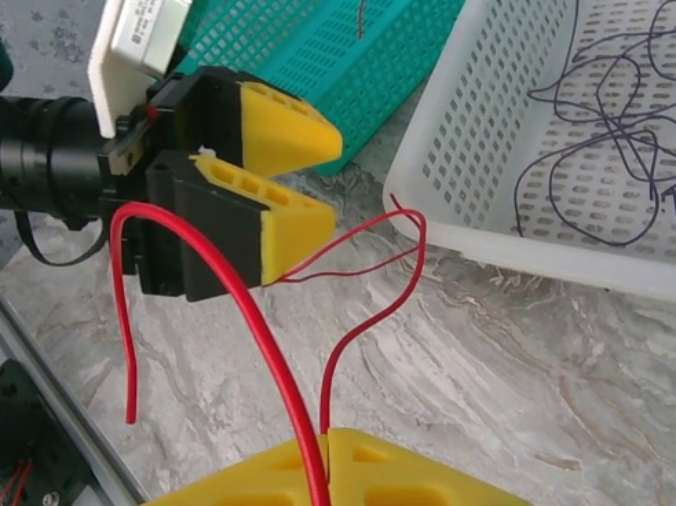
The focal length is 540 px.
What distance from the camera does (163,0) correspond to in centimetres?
19.7

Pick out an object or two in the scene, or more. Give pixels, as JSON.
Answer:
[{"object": "red cable", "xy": [252, 322]}]

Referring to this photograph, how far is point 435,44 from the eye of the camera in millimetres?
477

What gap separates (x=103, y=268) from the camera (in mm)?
573

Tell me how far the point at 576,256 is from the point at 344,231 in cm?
23.0

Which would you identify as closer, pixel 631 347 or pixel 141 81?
pixel 141 81

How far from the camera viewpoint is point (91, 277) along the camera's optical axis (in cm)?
57.6

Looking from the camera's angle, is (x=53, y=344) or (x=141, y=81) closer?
(x=141, y=81)

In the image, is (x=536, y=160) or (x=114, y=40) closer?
(x=114, y=40)

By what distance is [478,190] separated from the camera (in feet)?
1.225

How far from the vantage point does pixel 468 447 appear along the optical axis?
33.1 centimetres

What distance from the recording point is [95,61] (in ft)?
0.680

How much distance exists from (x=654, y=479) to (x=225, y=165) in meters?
0.271

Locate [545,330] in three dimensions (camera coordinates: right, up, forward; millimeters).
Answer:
(132, -50, 345)

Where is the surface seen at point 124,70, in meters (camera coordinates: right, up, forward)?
(-0.090, 0.077, 0.222)

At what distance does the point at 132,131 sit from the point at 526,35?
1.023ft

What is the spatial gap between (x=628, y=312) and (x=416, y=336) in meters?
0.134

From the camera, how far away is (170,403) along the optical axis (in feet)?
1.461
